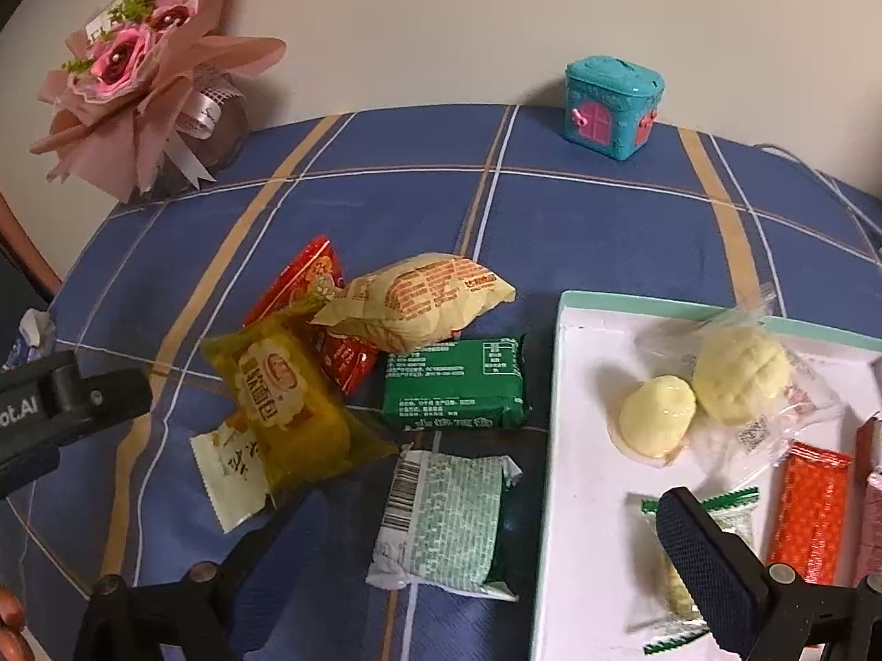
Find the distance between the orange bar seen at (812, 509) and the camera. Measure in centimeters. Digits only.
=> 15.9
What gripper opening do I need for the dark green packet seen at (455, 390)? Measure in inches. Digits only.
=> 1.7
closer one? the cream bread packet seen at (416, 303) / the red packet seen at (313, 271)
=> cream bread packet
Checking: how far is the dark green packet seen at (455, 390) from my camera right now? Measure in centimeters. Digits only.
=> 19.2
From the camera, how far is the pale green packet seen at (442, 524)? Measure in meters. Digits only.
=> 0.161
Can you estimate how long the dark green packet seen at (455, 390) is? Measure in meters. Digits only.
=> 0.069
